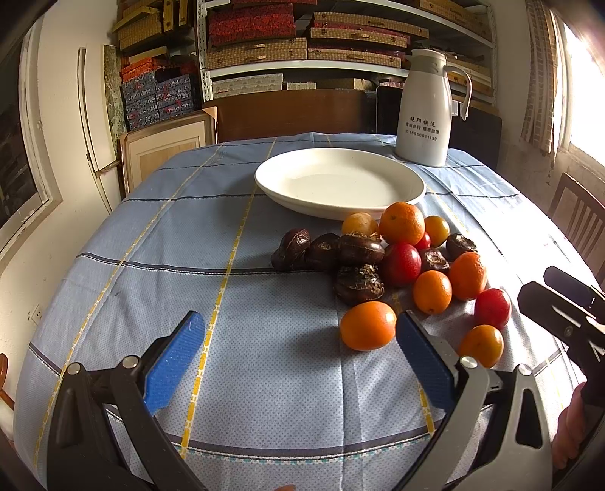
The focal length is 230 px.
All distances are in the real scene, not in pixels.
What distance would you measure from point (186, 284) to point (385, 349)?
0.191 metres

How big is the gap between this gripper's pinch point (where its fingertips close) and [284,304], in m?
0.065

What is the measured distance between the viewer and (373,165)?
40.1cm

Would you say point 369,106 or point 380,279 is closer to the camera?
point 380,279

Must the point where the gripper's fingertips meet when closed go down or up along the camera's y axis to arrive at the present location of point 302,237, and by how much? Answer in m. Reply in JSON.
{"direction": "up", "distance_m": 0.045}

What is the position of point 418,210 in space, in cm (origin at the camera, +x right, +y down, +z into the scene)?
(11.8, -3.7, 20.5)

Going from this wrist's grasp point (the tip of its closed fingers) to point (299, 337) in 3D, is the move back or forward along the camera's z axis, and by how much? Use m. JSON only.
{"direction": "forward", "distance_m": 0.038}

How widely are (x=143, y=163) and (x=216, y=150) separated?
0.876 m

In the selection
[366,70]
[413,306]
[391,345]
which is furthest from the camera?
[366,70]

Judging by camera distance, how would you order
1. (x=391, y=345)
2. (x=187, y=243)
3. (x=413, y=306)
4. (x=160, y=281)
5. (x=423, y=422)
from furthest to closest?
(x=187, y=243) > (x=160, y=281) > (x=413, y=306) > (x=391, y=345) > (x=423, y=422)

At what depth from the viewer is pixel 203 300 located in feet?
0.642

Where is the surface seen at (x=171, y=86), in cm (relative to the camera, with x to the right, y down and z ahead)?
(-75.5, -96.3, 97.0)

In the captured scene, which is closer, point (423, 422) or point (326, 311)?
point (423, 422)

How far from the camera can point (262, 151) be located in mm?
541

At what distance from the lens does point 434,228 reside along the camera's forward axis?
9.04 inches

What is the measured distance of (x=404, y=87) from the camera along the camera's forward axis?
0.417m

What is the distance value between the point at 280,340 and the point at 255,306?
0.040 m

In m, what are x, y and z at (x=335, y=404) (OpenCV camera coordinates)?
(0.024, 0.101, 0.124)

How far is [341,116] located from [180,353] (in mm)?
1298

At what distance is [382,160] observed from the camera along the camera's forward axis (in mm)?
392

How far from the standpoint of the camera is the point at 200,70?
89.7 centimetres

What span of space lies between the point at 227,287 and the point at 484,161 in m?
1.662

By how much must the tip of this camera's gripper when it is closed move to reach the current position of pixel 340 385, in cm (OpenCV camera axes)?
(2.8, 5.7, 0.5)

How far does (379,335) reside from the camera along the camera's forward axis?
138 millimetres

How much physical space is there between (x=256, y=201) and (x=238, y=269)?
142mm

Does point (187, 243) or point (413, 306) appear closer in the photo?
point (413, 306)

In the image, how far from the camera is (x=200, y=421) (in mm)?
112
